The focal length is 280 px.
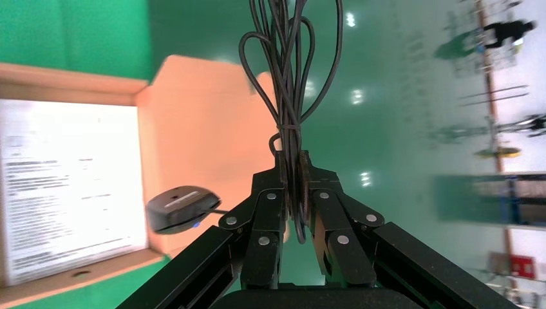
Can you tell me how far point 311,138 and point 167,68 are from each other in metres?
0.414

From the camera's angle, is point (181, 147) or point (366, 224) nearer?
point (366, 224)

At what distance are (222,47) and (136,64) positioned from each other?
187 mm

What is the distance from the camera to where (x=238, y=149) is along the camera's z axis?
1.726ft

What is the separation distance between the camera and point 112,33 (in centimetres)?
42.2

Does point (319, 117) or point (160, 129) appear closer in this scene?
point (160, 129)

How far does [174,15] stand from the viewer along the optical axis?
50.0cm

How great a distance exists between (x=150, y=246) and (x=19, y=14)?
349 mm

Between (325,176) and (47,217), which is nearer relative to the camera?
(325,176)

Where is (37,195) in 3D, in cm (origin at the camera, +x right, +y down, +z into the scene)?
(-29.2, 4.6, 34.2)

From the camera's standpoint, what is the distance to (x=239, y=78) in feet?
1.738

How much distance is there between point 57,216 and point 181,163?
0.560ft

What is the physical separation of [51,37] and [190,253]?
43.1cm

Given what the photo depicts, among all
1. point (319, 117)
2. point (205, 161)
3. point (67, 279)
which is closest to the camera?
point (67, 279)

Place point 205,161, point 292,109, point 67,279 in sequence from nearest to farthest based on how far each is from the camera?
point 292,109
point 67,279
point 205,161

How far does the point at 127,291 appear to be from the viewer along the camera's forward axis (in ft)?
1.327

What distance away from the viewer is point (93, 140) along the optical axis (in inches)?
15.35

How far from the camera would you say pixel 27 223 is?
33.3 cm

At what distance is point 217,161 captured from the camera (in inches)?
19.39

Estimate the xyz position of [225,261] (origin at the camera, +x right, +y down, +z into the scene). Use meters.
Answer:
(-0.017, 0.034, 0.093)

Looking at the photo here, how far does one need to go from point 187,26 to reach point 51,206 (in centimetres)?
36.6

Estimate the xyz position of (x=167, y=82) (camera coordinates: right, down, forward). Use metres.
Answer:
(-0.166, -0.116, 0.433)

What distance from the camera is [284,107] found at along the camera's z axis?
0.146 metres
